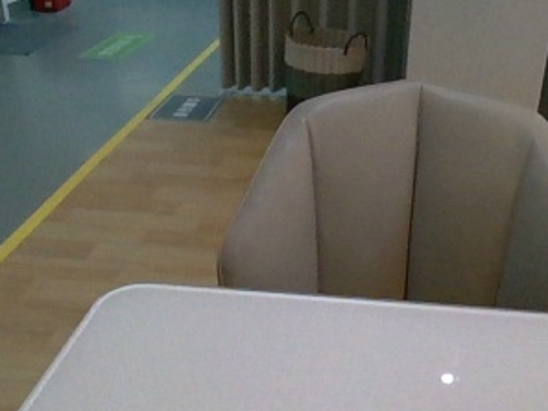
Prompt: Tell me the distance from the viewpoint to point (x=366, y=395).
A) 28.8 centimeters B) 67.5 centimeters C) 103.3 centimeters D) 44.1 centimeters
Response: B

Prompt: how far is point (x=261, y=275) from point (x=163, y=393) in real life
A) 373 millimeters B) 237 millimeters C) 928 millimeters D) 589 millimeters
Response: B

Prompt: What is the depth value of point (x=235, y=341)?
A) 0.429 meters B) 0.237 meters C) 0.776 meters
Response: C

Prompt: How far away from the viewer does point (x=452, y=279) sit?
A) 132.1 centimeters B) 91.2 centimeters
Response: B

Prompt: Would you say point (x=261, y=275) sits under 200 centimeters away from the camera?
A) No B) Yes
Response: B

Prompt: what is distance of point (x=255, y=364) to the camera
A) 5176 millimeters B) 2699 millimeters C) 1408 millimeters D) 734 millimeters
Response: D

